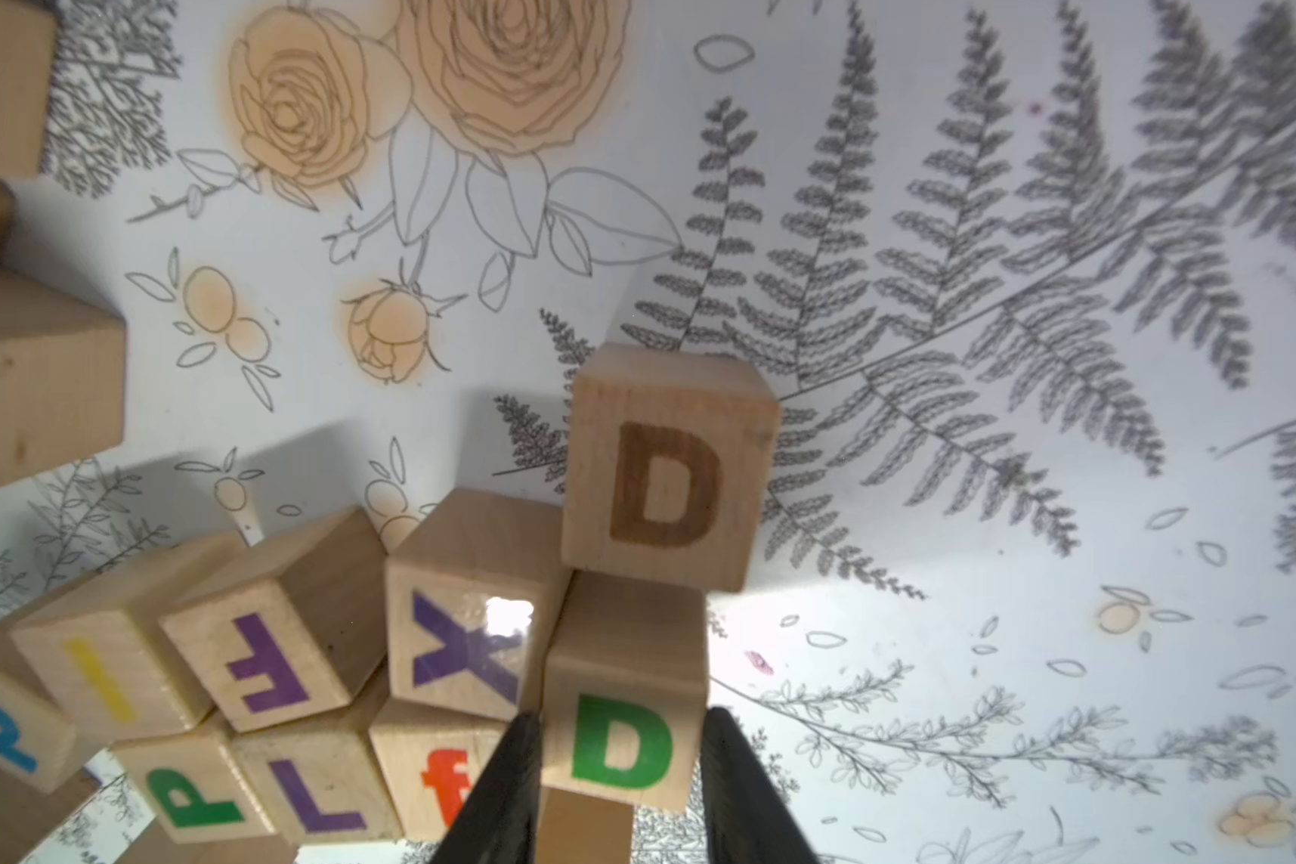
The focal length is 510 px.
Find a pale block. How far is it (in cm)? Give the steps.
Location: (478, 575)
Edge pixels: (386, 583), (556, 618)
Size in pixels = sqrt((556 - 386)^2 + (618 - 583)^2) = 174 px
Physical size: about 3.0 cm
Distance = focal length * physical size / size in pixels = 510 * 3.0 / 174 = 8.8 cm
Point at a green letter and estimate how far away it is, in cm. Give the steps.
Location: (599, 711)
Edge pixels: (576, 736), (671, 754)
Size in pixels = sqrt((671 - 576)^2 + (754 - 736)^2) = 97 px
Physical size: about 1.8 cm
Distance = focal length * physical size / size in pixels = 510 * 1.8 / 97 = 9.5 cm
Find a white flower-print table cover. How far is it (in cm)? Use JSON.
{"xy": [982, 207], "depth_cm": 8.5}
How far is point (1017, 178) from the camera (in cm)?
8.4
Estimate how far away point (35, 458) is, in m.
0.102
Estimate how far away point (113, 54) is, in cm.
9.3
